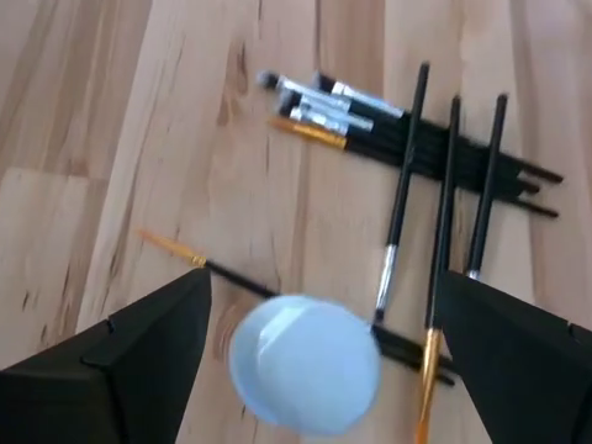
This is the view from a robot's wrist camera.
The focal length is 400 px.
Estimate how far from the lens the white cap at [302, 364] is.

3.2 in

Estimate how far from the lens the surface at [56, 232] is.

6.7 in

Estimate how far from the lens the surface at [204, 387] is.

6.6 in

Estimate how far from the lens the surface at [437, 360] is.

7.1 in

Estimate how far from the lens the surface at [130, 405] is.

2.5 in

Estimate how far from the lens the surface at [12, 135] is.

7.0 in

